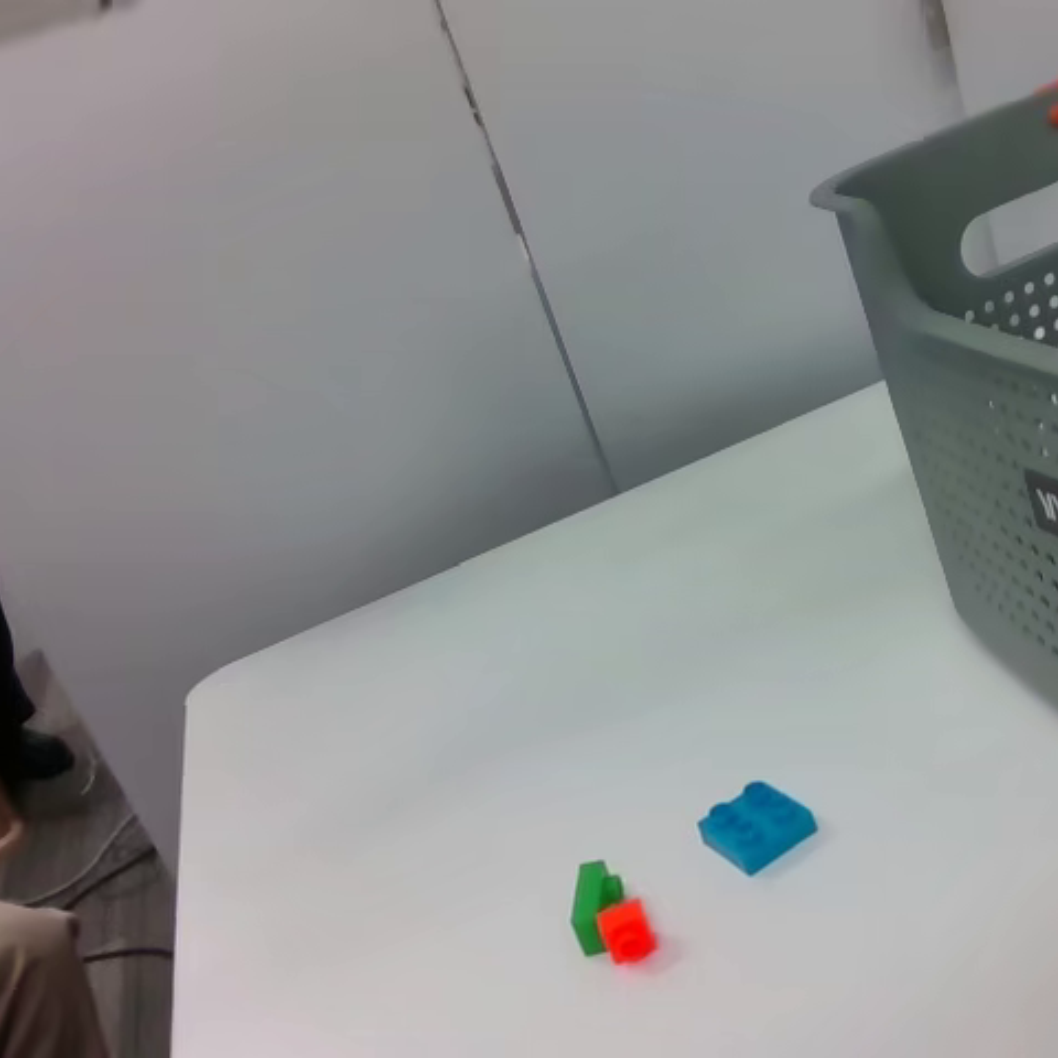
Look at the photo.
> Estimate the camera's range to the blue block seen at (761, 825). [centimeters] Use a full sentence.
The blue block seen at (761, 825) sits 49.5 cm from the camera.
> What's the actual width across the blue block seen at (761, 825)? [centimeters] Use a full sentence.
Side to side, the width of the blue block seen at (761, 825) is about 3.4 cm.
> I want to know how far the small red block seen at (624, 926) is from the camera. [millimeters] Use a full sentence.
The small red block seen at (624, 926) sits 461 mm from the camera.
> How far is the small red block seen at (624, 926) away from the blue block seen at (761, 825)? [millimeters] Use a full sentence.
The distance separating the small red block seen at (624, 926) and the blue block seen at (761, 825) is roughly 66 mm.
